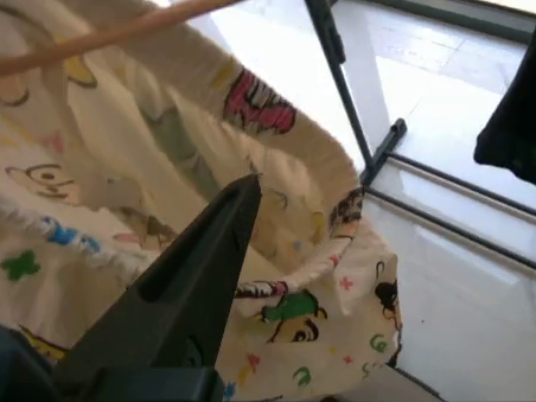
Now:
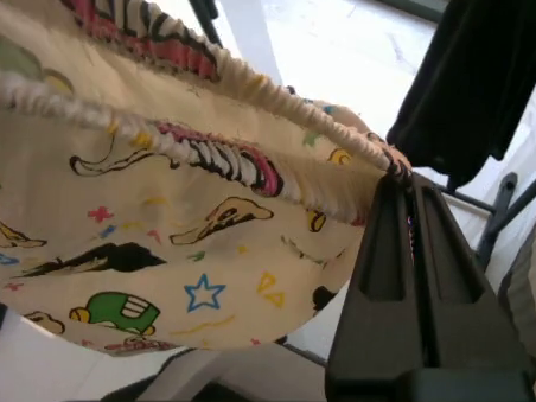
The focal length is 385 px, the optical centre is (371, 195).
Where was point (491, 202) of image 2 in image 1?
out of view
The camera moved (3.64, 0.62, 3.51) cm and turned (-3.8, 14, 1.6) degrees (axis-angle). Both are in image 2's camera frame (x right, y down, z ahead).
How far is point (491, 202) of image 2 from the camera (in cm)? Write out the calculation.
Same point in image 1: out of view, so can't triangulate
Estimated depth ~ 116.2 cm
